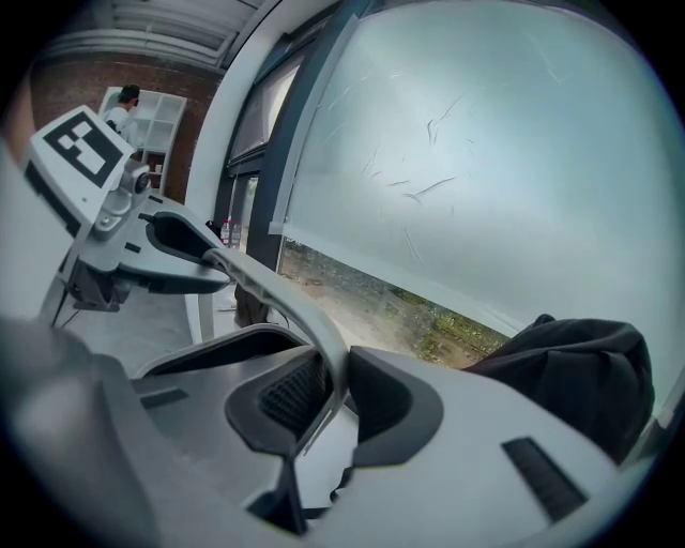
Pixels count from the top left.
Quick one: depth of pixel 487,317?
24.0 centimeters.

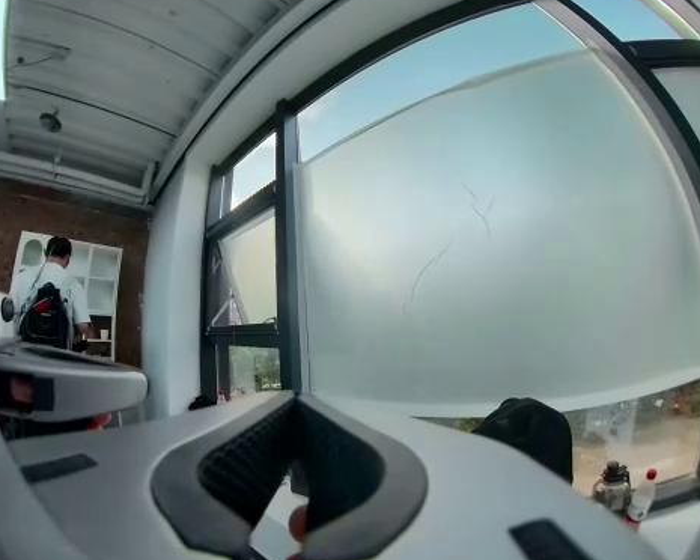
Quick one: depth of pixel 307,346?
100.8 centimeters.

